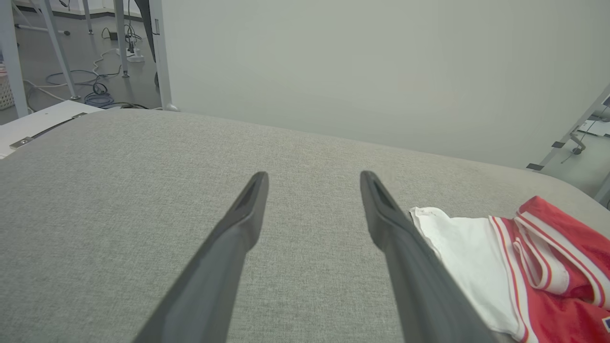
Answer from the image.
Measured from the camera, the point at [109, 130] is 0.327 meters away.
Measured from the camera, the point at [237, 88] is 0.620 meters away.
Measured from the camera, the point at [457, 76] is 0.588 meters away.
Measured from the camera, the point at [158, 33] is 0.542 meters away.
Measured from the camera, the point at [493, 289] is 0.223 meters away.
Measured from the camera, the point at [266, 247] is 0.215 meters away.
